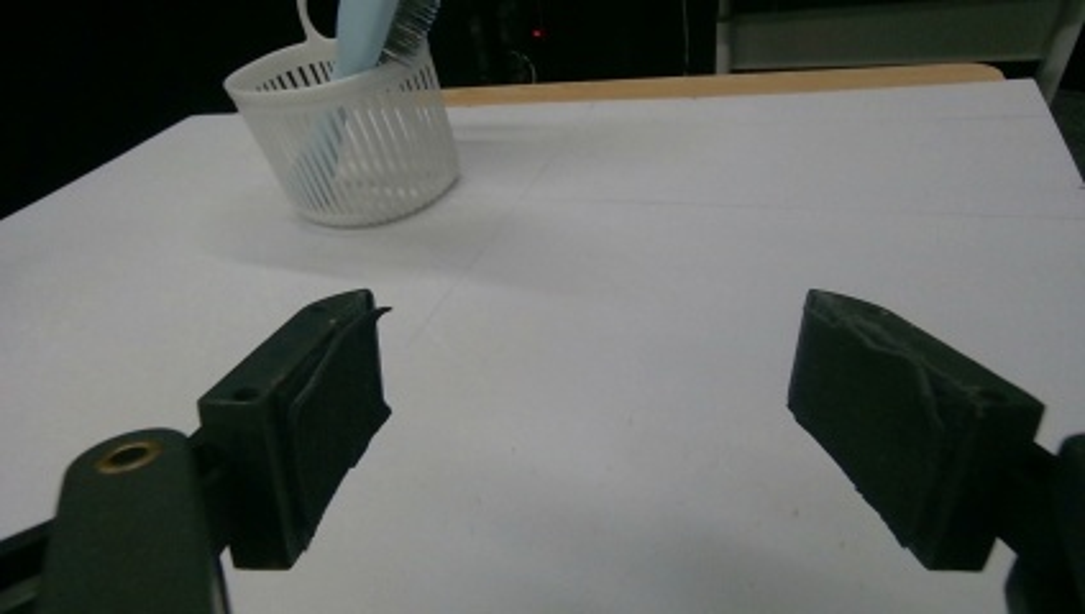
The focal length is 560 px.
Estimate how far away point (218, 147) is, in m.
0.558
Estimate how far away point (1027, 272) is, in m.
0.227
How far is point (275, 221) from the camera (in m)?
0.400
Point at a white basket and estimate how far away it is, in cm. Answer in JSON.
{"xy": [351, 134], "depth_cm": 31.7}
